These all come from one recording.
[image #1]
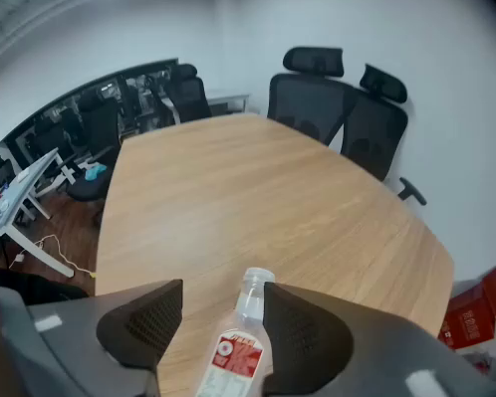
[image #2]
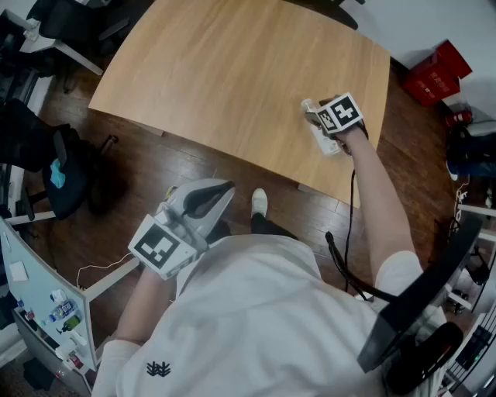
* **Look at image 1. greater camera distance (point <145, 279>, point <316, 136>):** Point <316, 136>
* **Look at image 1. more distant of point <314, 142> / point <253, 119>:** Point <253, 119>
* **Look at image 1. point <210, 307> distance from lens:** 16.2 centimeters
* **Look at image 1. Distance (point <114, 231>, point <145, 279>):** 13.7 centimeters
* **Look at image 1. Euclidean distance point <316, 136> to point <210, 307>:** 83.7 centimeters
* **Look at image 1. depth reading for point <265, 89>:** 152.0 centimeters
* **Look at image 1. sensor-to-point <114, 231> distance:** 22.7 centimeters
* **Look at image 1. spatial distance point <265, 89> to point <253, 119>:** 112.2 centimeters
